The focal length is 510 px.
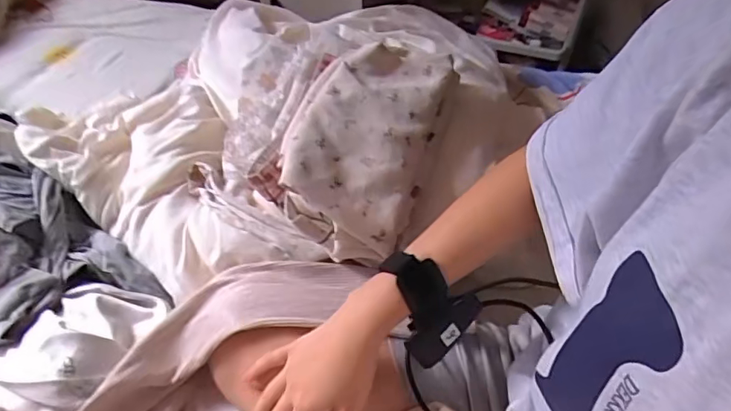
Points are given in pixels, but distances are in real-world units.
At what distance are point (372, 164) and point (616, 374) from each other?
366mm

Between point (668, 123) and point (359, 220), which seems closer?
point (668, 123)

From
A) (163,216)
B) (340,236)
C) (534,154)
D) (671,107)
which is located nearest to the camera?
(671,107)

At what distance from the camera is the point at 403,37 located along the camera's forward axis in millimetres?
810

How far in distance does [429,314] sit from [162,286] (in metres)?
0.336

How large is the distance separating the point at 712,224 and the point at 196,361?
17.88 inches

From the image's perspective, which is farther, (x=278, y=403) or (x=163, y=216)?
(x=163, y=216)

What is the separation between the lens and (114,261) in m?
0.591

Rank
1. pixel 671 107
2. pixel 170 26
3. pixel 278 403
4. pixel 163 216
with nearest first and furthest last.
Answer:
pixel 671 107 → pixel 278 403 → pixel 163 216 → pixel 170 26

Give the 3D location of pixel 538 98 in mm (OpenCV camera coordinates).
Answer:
(312, -194, 919)

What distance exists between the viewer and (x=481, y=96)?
2.367ft

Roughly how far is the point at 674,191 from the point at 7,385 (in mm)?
585

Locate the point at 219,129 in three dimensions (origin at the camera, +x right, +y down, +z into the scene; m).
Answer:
(-0.198, -0.103, 0.705)

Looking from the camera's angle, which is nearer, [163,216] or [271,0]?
[163,216]

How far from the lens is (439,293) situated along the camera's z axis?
0.419 m

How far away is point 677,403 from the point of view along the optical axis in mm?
192

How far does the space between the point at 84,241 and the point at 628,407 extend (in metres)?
0.618

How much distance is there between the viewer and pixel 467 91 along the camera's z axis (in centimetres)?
70.4

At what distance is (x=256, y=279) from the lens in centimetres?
53.1

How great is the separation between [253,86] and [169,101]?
161mm

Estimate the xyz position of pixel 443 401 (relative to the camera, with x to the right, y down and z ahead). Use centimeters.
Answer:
(7.0, 17.5, 45.5)

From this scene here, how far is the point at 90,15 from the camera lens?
1.234 meters

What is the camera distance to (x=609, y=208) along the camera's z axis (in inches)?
11.41
